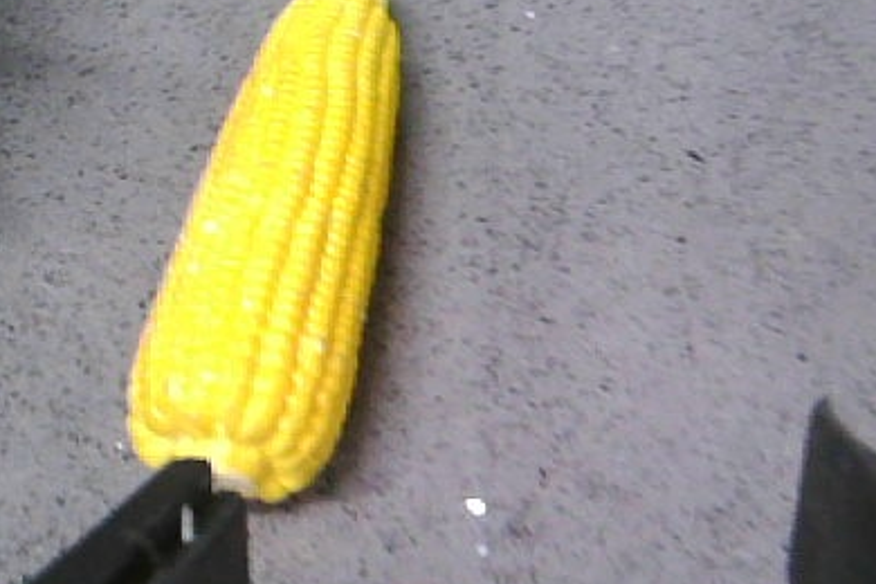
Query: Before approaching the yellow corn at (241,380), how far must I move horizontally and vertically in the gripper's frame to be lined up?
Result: Left: 0.059 metres, down: 0.047 metres.
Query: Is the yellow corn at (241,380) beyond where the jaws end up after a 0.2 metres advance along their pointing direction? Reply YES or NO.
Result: NO.
